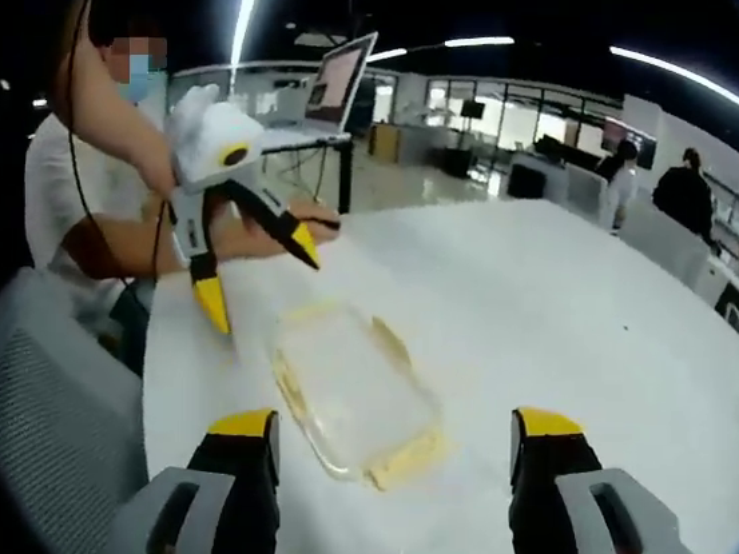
<question>Could you check if the surface at (513,146) is closer to the camera than 5.6 meters? Reply YES or NO.</question>
<answer>YES</answer>
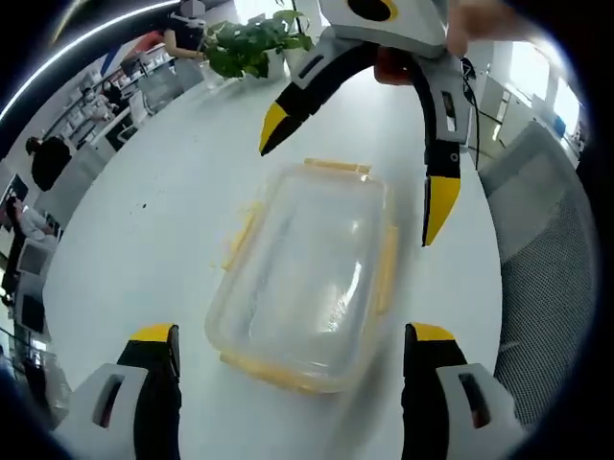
<question>Could you check if the surface at (231,199) is closer to the camera than 0.39 meters? Reply YES or NO.</question>
<answer>YES</answer>
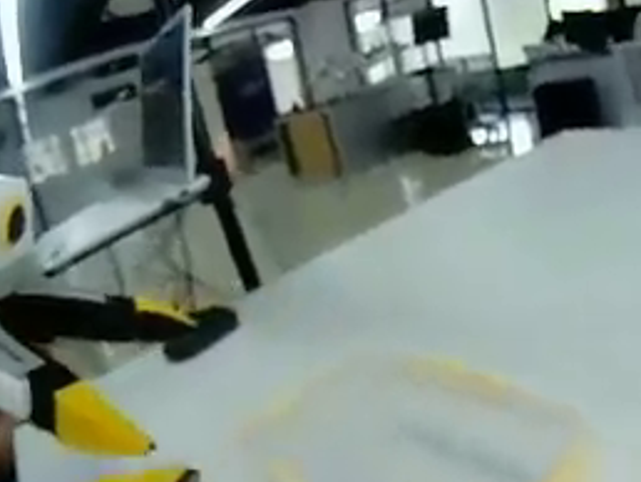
<question>Could you check if the surface at (607,321) is closer to the camera than 0.18 meters? Reply YES or NO.</question>
<answer>NO</answer>
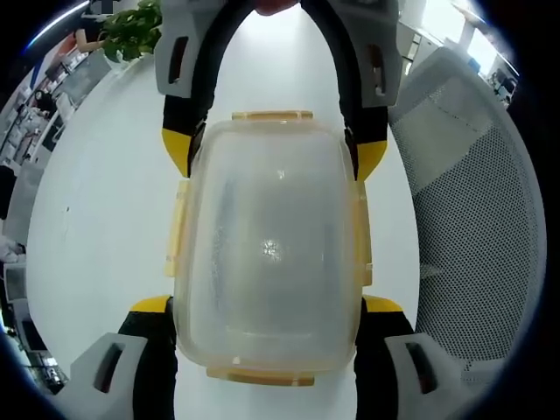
<question>Could you check if the surface at (150,283) is closer to the camera than 0.1 meters? Reply YES or NO.</question>
<answer>NO</answer>
